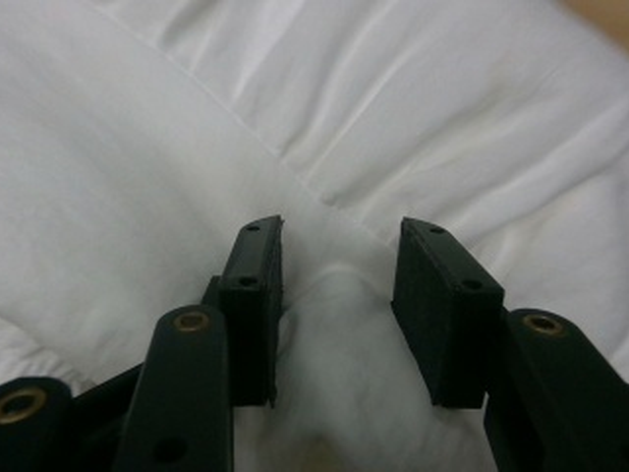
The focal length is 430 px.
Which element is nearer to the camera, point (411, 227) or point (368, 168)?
point (411, 227)

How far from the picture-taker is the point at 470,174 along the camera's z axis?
18.1 cm

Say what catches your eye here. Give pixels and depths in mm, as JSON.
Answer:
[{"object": "cloth", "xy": [79, 148], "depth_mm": 179}]

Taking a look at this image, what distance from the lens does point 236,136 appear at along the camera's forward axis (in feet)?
0.597

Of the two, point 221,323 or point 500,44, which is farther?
point 500,44

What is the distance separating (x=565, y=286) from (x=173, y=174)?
6.31 inches

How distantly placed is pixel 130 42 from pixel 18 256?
109 millimetres

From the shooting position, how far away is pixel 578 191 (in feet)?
0.588

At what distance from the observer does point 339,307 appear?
15.8 cm

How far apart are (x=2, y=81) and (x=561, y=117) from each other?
9.90 inches

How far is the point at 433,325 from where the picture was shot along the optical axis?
0.286ft

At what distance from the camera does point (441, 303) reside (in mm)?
83

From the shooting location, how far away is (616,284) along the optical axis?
0.164 m

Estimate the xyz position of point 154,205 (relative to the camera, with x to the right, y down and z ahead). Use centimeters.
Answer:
(-6.6, -1.2, 17.2)

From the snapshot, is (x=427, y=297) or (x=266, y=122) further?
(x=266, y=122)

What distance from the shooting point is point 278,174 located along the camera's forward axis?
0.583 feet

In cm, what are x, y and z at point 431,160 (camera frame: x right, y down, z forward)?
(5.0, -3.2, 18.4)

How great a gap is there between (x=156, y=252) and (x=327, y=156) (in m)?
0.080
